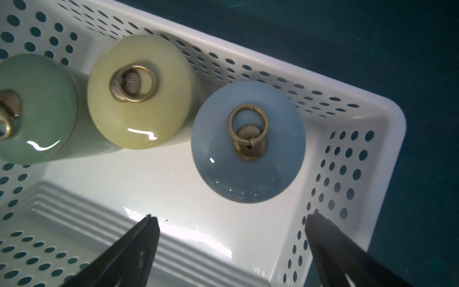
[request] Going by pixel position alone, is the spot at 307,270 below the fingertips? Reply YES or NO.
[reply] YES
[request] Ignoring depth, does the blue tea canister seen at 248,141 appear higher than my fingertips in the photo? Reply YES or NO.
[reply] YES
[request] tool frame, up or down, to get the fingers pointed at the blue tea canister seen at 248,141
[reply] up
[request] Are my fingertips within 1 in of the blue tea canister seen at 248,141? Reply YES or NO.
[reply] NO
